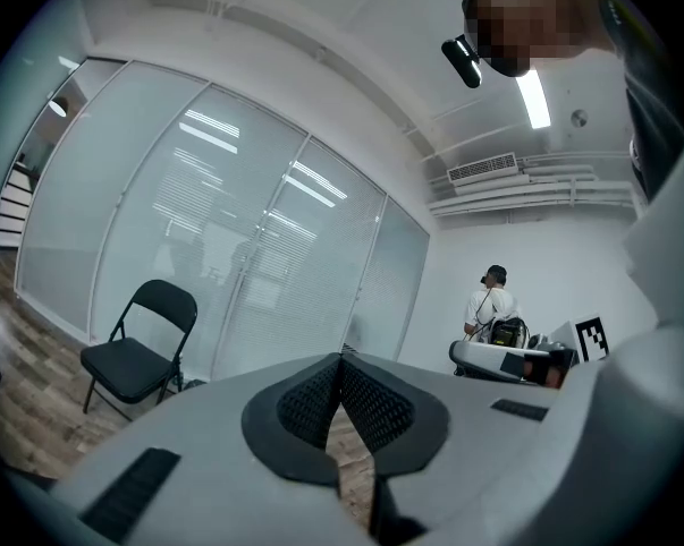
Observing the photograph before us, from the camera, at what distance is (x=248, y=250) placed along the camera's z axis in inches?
48.00

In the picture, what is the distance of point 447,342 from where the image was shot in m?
1.964

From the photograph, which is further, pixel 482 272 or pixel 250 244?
pixel 482 272

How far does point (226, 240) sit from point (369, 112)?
92.84 inches

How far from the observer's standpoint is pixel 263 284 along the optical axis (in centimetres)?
130.3

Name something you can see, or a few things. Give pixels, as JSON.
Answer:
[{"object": "folding chair", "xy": [144, 351]}, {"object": "person", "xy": [492, 315]}]

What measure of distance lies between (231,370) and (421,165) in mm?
3622

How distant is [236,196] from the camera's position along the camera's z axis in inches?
44.30

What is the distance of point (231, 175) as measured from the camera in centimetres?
108.4

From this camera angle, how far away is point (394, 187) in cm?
205.0

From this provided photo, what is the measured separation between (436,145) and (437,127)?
0.940ft

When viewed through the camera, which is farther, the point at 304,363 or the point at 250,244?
the point at 250,244

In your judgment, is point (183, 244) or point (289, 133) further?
point (289, 133)

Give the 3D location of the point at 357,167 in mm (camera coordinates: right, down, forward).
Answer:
(178, -1176, 1707)

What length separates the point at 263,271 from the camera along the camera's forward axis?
4.250ft

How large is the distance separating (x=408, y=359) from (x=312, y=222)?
87.47 inches

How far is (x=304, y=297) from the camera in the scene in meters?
1.501

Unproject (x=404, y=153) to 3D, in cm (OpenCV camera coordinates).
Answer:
(93.2, -177.9, 215.2)
